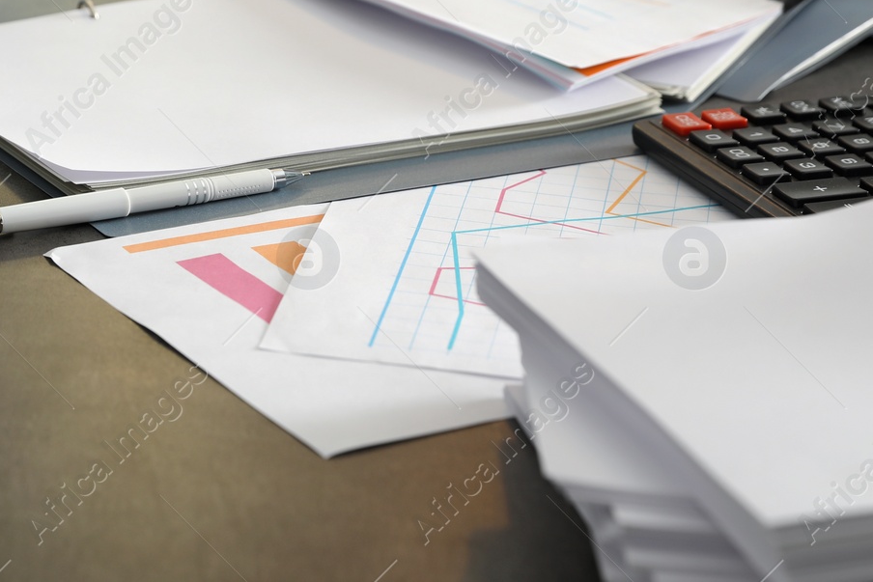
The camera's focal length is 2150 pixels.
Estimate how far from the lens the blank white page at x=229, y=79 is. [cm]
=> Its depth is about 92.0 centimetres.
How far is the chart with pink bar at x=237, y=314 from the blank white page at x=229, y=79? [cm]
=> About 19.0 centimetres.
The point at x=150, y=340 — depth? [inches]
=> It's about 29.0 inches away.
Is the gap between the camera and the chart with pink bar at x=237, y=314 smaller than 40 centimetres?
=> no
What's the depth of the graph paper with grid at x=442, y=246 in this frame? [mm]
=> That's 786 millimetres.
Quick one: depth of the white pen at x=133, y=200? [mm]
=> It's about 813 millimetres away.
